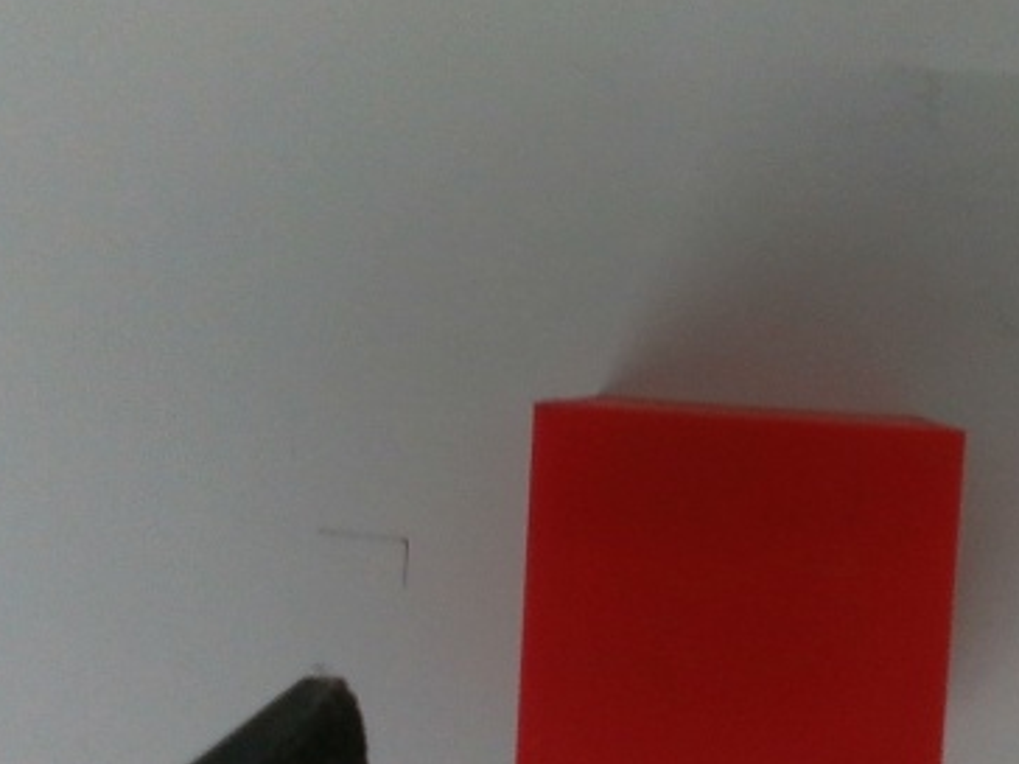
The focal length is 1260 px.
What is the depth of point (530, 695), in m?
0.146
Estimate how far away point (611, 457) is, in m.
0.143
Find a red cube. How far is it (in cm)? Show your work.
Location: (743, 530)
Opposite edges: (524, 613), (946, 641)
Size in the image = √((946 − 524)² + (641 − 613)²) = 423 px
Real size ≈ 4.8 cm
Depth = focal length × real size ÷ size in the image = 1260 × 4.8 ÷ 423 = 14.3 cm
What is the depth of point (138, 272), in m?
0.194
